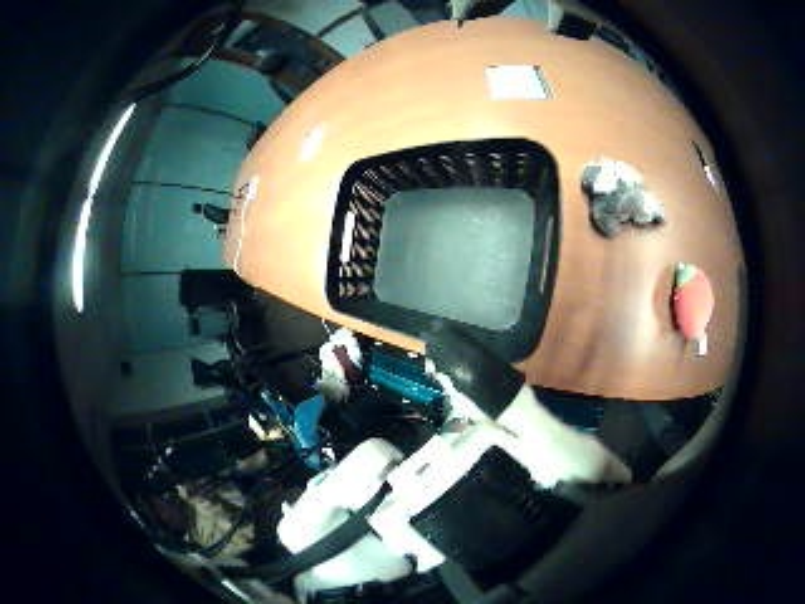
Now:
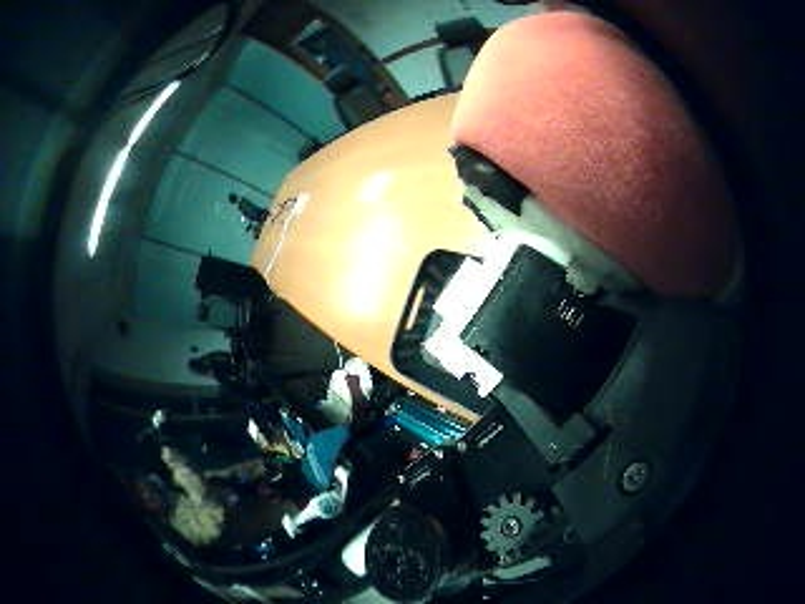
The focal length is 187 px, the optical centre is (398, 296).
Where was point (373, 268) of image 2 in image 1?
[317, 219]
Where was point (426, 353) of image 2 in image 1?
[379, 291]
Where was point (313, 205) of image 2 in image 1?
[264, 184]
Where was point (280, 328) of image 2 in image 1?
[272, 322]
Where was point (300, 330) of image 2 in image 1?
[288, 318]
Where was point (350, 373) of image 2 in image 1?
[337, 345]
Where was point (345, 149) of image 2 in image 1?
[286, 121]
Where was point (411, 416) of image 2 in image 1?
[384, 369]
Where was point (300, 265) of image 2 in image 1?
[259, 245]
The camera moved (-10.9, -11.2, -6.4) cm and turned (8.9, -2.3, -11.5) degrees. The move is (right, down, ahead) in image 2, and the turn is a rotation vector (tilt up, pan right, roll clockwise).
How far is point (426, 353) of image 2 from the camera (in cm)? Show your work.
In image 1: (379, 291)
Lens distortion: small
With the camera's turn undone = (379, 291) rotated by (-8.9, 2.3, 11.5) degrees = (385, 317)
Disparity in x = 385 − 426 = -41 px
Pixels from centre = 385 − 398 = -13 px
Depth = (focal length × move right − pixels from centre × move ahead) / disparity = (187 × (-10.9) − (-13) × (-6.4)) / (-41) = (-2038.3 − 83.2) / (-41) = -2121.5 / (-41) = 51.7 cm
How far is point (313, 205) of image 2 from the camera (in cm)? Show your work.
In image 1: (264, 184)
Lens distortion: too large to triangulate
Depth ≈ 113.8 cm
